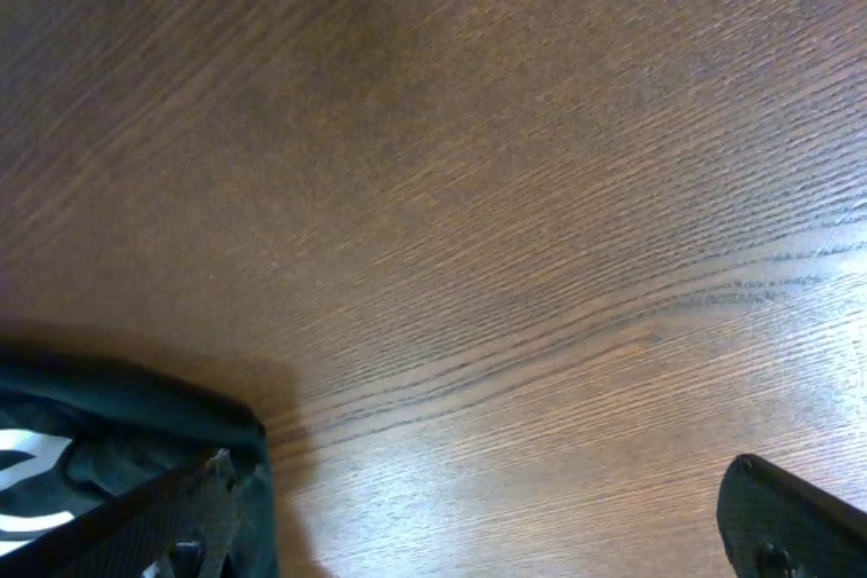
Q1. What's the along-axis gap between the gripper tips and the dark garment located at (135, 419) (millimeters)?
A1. 157 mm

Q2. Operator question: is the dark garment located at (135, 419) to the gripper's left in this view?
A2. yes

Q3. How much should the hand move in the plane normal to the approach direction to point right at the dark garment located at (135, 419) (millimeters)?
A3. left: 191 mm / down: 115 mm

